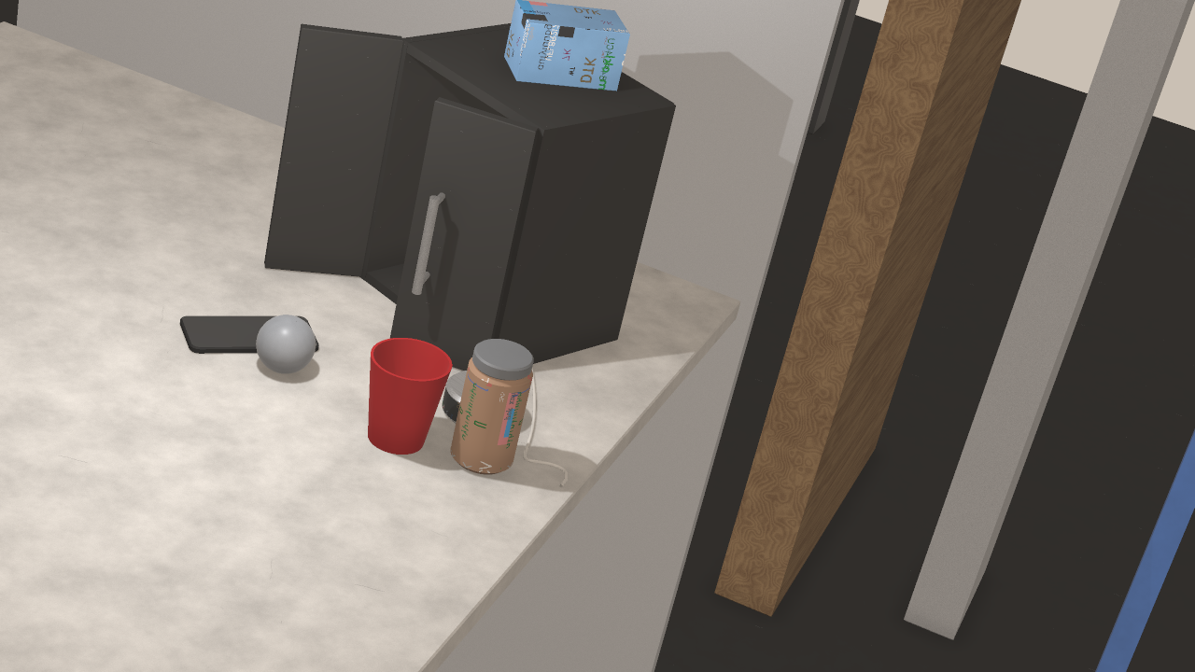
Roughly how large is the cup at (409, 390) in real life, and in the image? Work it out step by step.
Actual size ≈ 12.7 cm
Edge pixels: (407, 454), (411, 338)
Apparent size = sqrt((411 - 407)^2 + (454 - 338)^2) = 116 px
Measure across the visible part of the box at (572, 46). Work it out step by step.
Actual size ≈ 13.6 cm
Edge pixels: (508, 39), (625, 52)
Apparent size = sqrt((625 - 508)^2 + (52 - 39)^2) = 118 px
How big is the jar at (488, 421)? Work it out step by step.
Actual size ≈ 14.7 cm
Edge pixels: (477, 472), (507, 340)
Apparent size = sqrt((507 - 477)^2 + (472 - 340)^2) = 135 px
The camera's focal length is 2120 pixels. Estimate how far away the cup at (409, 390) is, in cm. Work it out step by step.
Depth = focal length * actual size / apparent size = 2120 * 12.7 / 116 = 232.1 cm
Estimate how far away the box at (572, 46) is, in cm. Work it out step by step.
Depth = focal length * actual size / apparent size = 2120 * 13.6 / 118 = 244.3 cm
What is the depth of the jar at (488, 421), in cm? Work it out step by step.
Depth = focal length * actual size / apparent size = 2120 * 14.7 / 135 = 230.8 cm
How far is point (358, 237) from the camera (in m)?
2.604
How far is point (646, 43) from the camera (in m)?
2.766
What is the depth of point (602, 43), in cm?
244.9
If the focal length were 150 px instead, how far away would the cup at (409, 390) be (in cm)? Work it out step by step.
Depth = focal length * actual size / apparent size = 150 * 12.7 / 116 = 16.4 cm
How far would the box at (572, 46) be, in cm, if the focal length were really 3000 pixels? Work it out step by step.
Depth = focal length * actual size / apparent size = 3000 * 13.6 / 118 = 345.8 cm
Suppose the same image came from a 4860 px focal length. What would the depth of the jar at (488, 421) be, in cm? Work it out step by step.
Depth = focal length * actual size / apparent size = 4860 * 14.7 / 135 = 529.2 cm
